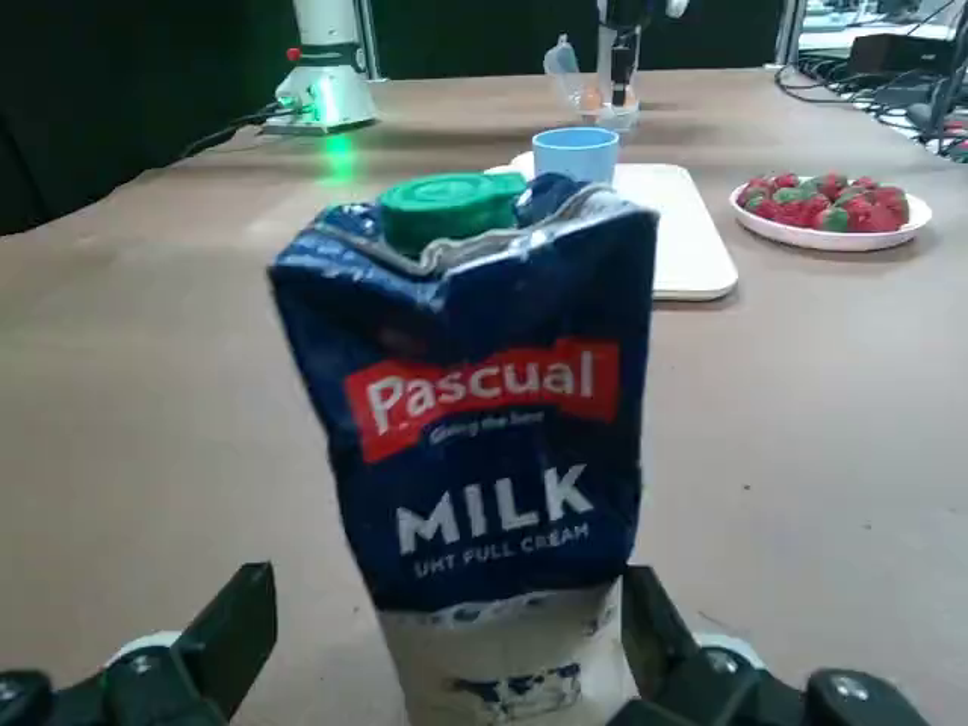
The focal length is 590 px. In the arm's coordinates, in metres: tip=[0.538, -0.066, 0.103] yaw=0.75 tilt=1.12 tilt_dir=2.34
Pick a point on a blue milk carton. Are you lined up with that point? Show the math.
Blue milk carton: at (486, 440)
Spot straight below the gripper: (453, 570)
Error right in the image: about 0.012 m
Error up in the image: about -0.012 m (measured parallel to the ground, though from here the point appears above the landing spot)
Image right, in the arm's axes = (cos(yaw), sin(yaw)) = (cos(0.75), sin(0.75)) = (0.732, 0.682)
Image up, in the arm's axes = (-sin(yaw), cos(yaw)) = (-0.682, 0.732)
Move = error right * image right + error up * image up = 0.012 * (0.732, 0.682) + (-0.012) * (-0.682, 0.732) = (0.017, -0.001) m
Goal = tip + move = (0.538, -0.066) + (0.017, -0.001) = (0.555, -0.067) m
Length of the move = sqrt(0.017^2 + (-0.001)^2) = 0.017 m
Lined up (within 0.02 m)? 0.017 < 0.02, so yes
